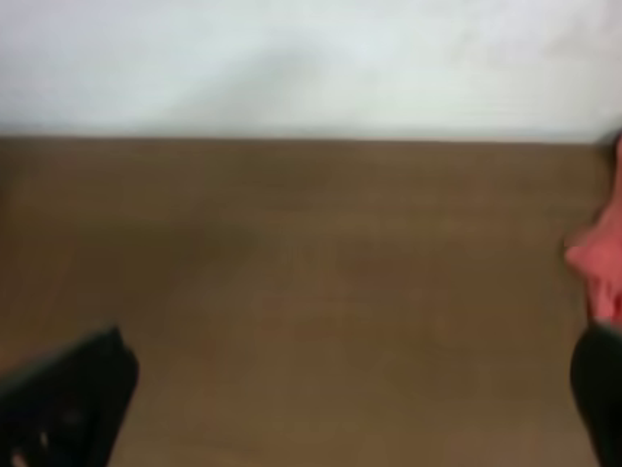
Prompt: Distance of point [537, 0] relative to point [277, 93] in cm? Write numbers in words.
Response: thirty centimetres

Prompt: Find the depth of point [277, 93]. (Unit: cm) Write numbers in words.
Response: fifty-eight centimetres

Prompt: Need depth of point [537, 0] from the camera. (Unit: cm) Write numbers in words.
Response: forty-one centimetres

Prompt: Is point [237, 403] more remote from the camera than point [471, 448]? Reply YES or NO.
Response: YES

